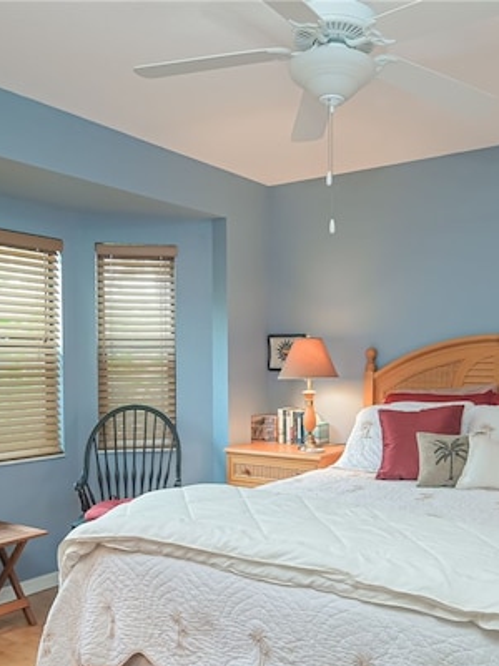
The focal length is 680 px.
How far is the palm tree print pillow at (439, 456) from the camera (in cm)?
316.8
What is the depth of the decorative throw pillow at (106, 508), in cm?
369.3
